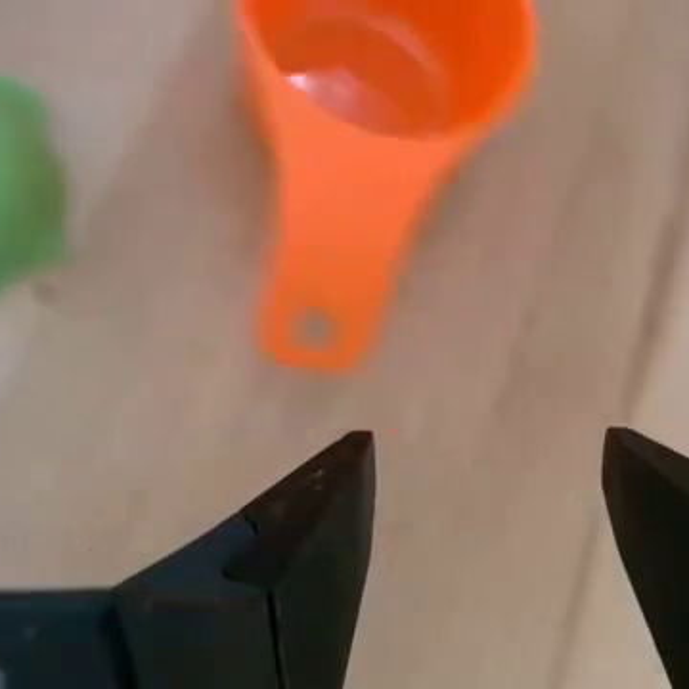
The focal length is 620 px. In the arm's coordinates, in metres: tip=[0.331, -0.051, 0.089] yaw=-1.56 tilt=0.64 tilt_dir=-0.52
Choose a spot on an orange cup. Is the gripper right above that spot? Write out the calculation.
Orange cup: at (387, 77)
Where the gripper would land: (362, 464)
Offset right in the picture ≈ 0.001 m
Offset up in the picture ≈ 0.126 m
Picture right, in the arm's axes = (cos(yaw), sin(yaw)) = (cos(-1.56), sin(-1.56)) = (0.011, -1.000)
Picture up, in the arm's axes = (-sin(yaw), cos(yaw)) = (1.000, 0.011)
Move = offset right × picture right + offset up × picture up = 0.001 × (0.011, -1.000) + 0.126 × (1.000, 0.011) = (0.126, 0.000) m
New position = tip + move = (0.331, -0.051) + (0.126, 0.000) = (0.457, -0.051) m
Distance to move = √(0.126² + 0.000²) = 0.126 m
Lined up (within 0.02 m)? 0.126 ≥ 0.02, so no
